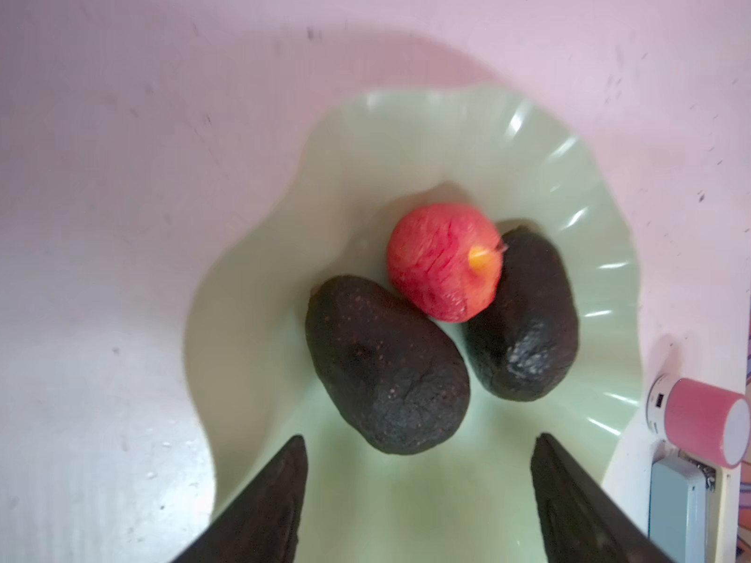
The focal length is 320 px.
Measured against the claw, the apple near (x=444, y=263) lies right.
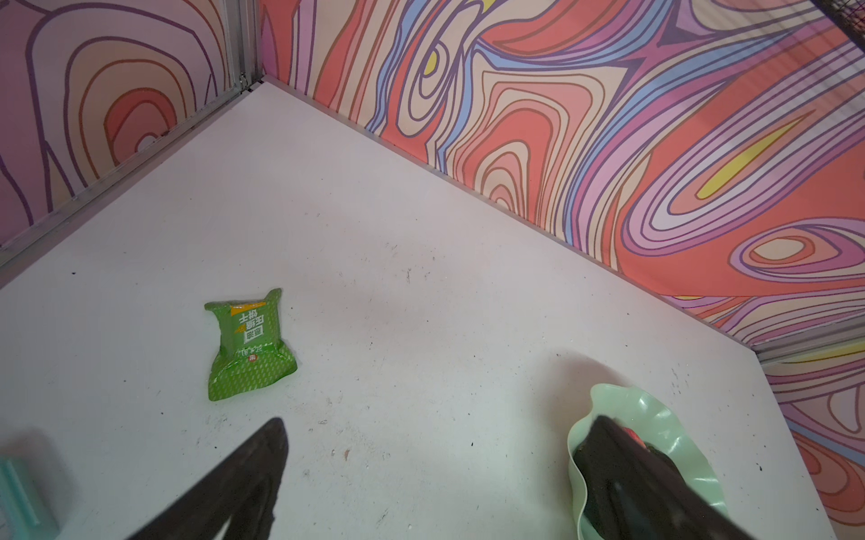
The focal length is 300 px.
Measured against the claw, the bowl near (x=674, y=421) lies right.
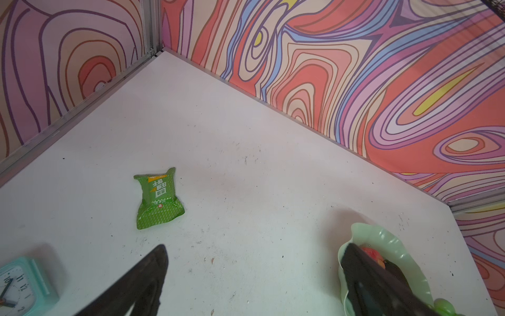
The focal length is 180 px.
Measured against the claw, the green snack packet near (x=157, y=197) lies left.
